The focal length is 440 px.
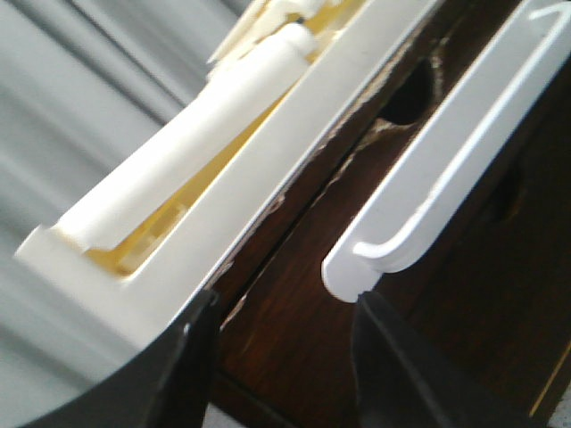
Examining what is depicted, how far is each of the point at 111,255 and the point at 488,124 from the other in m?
0.182

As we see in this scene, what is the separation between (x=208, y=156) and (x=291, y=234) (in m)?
0.053

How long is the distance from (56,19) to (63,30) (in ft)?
0.057

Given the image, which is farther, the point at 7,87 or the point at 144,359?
the point at 7,87

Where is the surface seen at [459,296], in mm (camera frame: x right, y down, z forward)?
(93, 54, 237)

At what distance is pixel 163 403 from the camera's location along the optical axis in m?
0.065

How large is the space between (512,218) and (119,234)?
0.206 meters

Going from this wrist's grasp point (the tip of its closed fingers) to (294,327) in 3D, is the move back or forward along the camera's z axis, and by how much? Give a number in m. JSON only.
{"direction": "forward", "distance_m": 0.089}

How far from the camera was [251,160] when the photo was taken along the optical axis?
210 millimetres

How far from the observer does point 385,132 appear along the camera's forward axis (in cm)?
22.3

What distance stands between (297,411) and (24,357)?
0.602 m

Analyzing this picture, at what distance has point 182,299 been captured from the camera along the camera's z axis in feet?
0.655

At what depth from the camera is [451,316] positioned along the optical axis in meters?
0.235

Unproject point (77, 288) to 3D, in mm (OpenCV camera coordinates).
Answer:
(-90, 40, 192)

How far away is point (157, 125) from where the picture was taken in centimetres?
69.7

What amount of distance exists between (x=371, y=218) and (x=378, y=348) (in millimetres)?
126

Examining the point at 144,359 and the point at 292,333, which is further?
the point at 292,333

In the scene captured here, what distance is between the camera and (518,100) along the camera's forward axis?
0.214m

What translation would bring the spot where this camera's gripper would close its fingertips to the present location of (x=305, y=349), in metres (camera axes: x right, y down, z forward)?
(0.010, 0.039, 0.091)

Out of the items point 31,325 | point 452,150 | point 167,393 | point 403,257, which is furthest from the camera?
point 31,325

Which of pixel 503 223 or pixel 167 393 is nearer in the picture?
pixel 167 393

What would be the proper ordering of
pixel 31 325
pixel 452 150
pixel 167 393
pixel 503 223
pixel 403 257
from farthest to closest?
1. pixel 31 325
2. pixel 503 223
3. pixel 452 150
4. pixel 403 257
5. pixel 167 393

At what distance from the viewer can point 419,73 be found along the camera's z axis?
0.756 ft

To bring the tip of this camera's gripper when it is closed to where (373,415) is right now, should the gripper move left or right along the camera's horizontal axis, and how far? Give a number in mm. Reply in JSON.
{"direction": "right", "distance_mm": 19}

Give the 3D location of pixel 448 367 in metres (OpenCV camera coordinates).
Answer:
(0.029, 0.031, 0.079)

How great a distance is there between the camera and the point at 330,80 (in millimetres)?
221

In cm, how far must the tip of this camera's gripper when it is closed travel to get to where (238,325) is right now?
8.7
